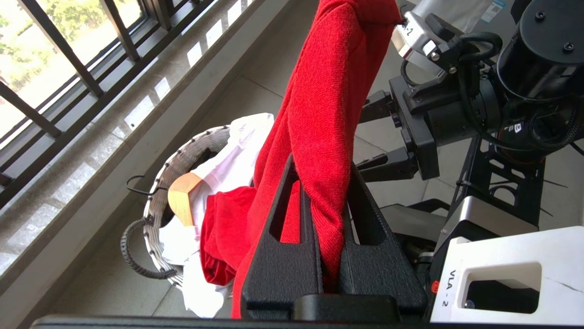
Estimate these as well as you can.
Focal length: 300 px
Query: Report the depth value at pixel (530, 273). A rough figure will do.
Result: 373 millimetres
Query: Estimate the camera's range to pixel (58, 301). A rough figure will do.
Result: 815 millimetres
Query: Does the gap between the lens and pixel (462, 251) exceed 270 millimetres?
Result: Yes
Query: I want to know how far pixel (9, 190) is from the camera. A rough figure will do.
Result: 601 millimetres
Query: I'm trying to tell which is farther from the camera, pixel (66, 239) or pixel (490, 187).
Result: Pixel (66, 239)
Query: Could you work out the distance between pixel (462, 251) and pixel (58, 301)? A rough figure will do.
Result: 1017 millimetres
Query: How far does pixel (69, 241) lie from the point of view of this shot? A rough figure will do.
Result: 725 millimetres
